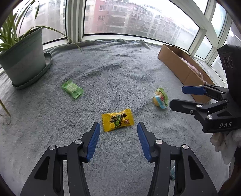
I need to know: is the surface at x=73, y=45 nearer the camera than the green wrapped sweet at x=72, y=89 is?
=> No.
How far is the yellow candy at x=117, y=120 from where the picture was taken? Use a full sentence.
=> Relative to the camera, the yellow candy at x=117, y=120 sits at a depth of 13.4 cm.
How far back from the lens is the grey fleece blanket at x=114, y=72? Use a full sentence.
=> The grey fleece blanket at x=114, y=72 is at a depth of 20.8 cm.
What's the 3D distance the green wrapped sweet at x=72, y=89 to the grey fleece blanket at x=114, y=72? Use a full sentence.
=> distance from the green wrapped sweet at x=72, y=89 to the grey fleece blanket at x=114, y=72 is roughly 10.1 cm
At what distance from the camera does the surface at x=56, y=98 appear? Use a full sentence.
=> The surface at x=56, y=98 appears at a camera distance of 14.2 cm.
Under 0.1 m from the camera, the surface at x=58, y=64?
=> No.
